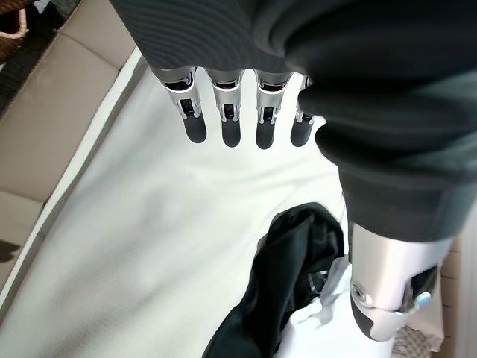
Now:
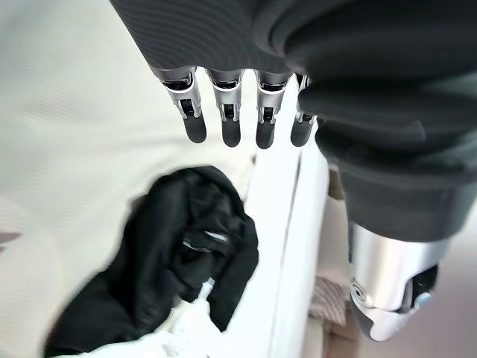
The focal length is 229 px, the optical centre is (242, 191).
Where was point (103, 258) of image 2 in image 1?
[240, 297]
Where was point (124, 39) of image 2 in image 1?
hidden
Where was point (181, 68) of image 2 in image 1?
on the gripper
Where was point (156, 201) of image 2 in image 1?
[284, 242]
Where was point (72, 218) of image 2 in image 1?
[220, 258]
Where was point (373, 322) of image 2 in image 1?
on the gripper
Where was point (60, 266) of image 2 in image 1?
[210, 304]
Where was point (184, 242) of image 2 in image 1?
[304, 284]
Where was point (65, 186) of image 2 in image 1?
[217, 228]
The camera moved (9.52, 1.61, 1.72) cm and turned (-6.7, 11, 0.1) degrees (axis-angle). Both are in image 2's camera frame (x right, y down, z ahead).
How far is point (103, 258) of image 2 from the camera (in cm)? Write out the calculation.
Match in image 1: (240, 297)
Lens distortion: small
With the camera's turn undone = (240, 297) rotated by (6.7, -11, -0.1) degrees = (197, 268)
Parallax in x = 197 − 103 = 94 px
Pixels from centre = 197 − 242 = -45 px
Depth = (focal length × move right − pixels from centre × move ahead) ÷ parallax = (229 × 9.52 − (-45) × 1.72) ÷ 94 = (2180.08 − (-77.4)) ÷ 94 = 2257.48 ÷ 94 = 24.0 cm
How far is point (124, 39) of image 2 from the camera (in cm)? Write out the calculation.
Match in image 1: hidden, so can't triangulate
Depth ≈ 25.0 cm
